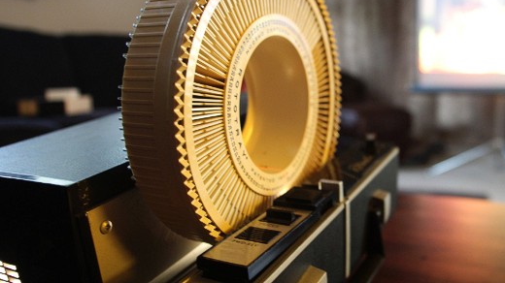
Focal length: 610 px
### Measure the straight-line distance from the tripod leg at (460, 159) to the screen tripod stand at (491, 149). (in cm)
22

